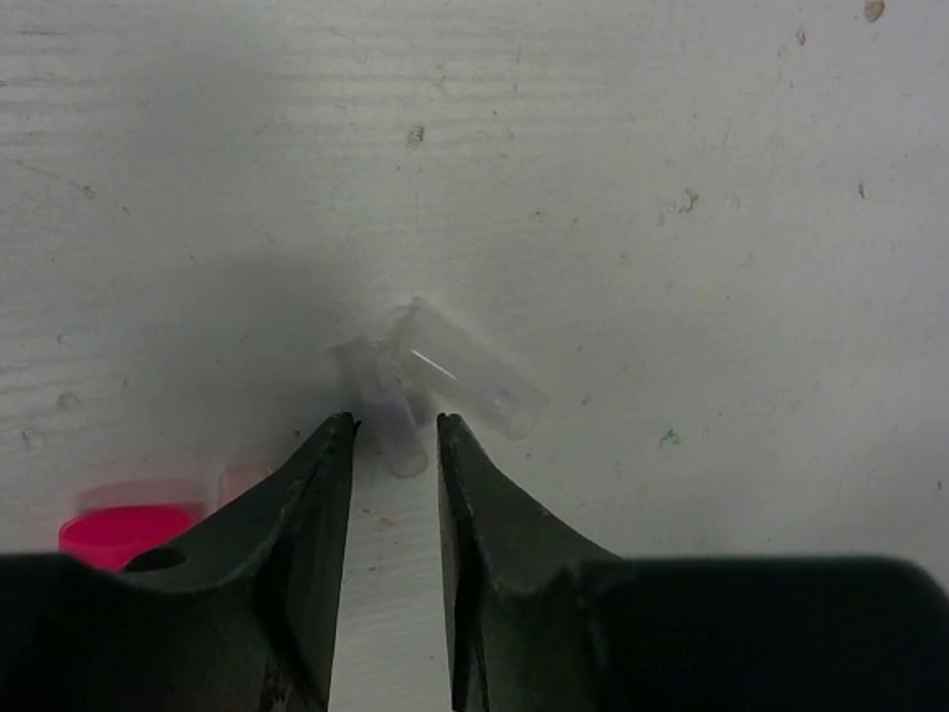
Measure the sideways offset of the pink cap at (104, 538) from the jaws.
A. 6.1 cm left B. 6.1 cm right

A

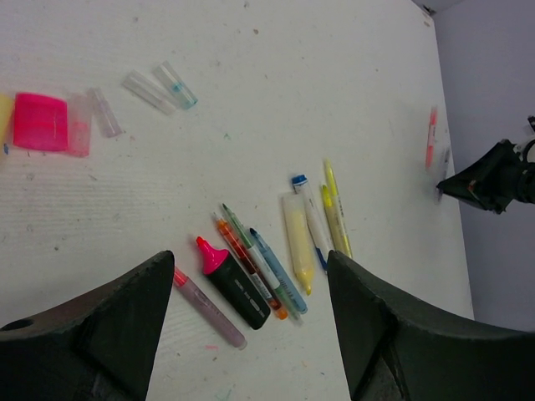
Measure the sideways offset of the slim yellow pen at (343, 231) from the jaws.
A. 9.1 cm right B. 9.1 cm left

A

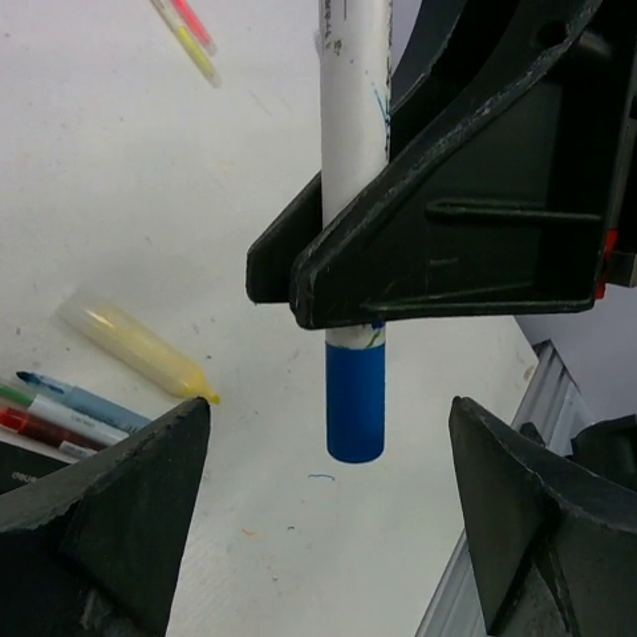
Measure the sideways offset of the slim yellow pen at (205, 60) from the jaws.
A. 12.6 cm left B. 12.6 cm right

A

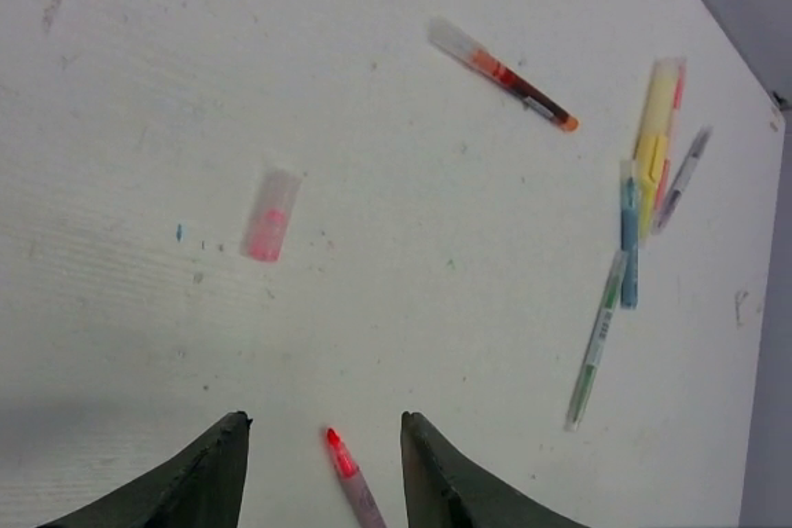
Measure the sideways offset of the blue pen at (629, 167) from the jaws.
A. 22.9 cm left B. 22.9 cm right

B

